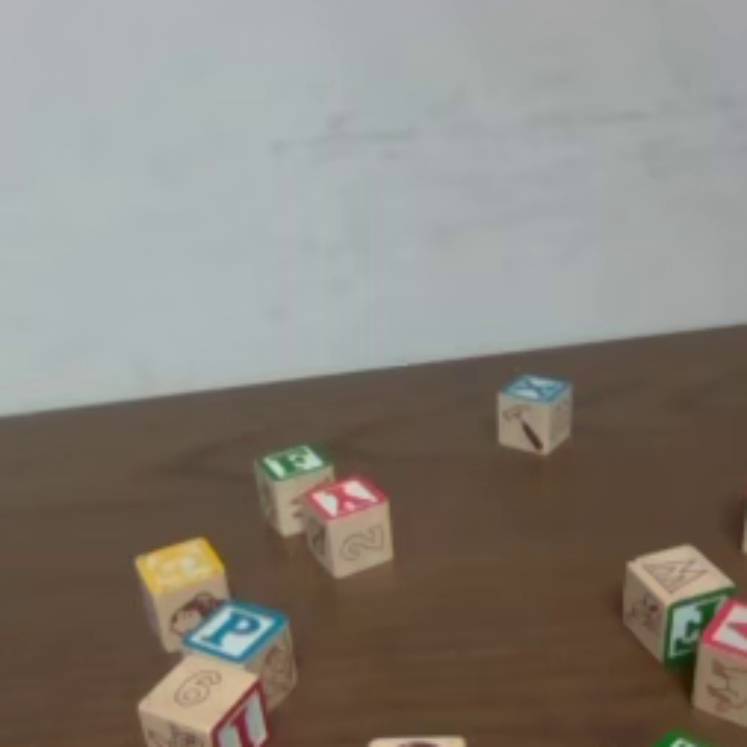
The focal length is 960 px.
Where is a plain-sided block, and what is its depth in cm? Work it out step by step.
Position in the image: (535, 400)
Endpoints: (497, 414), (571, 414)
Apparent size = 571 - 497 = 74 px
Actual size ≈ 3.9 cm
Distance = focal length · actual size / apparent size = 960 · 3.9 / 74 = 50.6 cm
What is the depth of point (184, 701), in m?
0.316
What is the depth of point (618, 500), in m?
0.463
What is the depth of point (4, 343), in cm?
57.5
